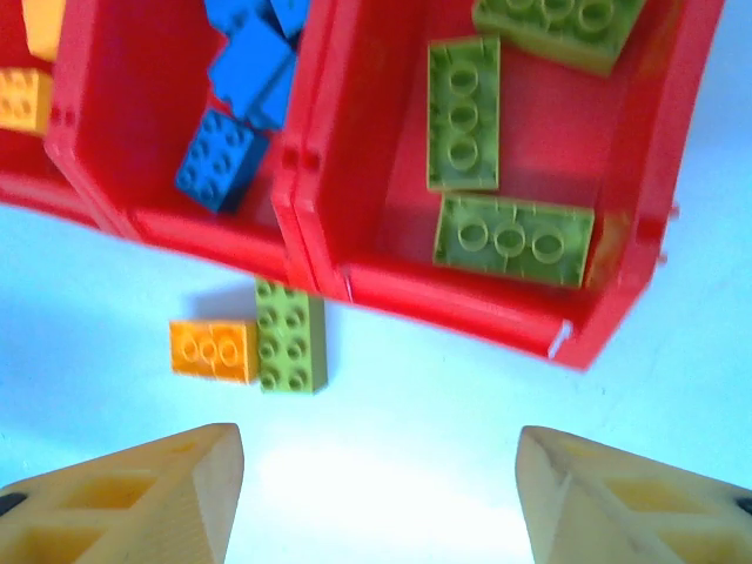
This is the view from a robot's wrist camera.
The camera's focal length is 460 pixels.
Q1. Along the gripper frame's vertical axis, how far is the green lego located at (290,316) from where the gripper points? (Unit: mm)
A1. down 51mm

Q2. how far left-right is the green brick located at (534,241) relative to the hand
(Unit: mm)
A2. right 65mm

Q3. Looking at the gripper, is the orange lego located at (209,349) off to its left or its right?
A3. left

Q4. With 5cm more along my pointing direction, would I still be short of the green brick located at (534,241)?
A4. yes

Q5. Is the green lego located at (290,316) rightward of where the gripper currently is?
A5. no

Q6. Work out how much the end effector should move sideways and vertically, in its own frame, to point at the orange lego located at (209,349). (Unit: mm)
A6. left 94mm, then down 76mm

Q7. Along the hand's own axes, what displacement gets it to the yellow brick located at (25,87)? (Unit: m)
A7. left 0.203m, then up 0.054m, then forward 0.213m

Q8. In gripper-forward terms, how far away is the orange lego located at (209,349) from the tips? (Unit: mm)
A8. 142mm

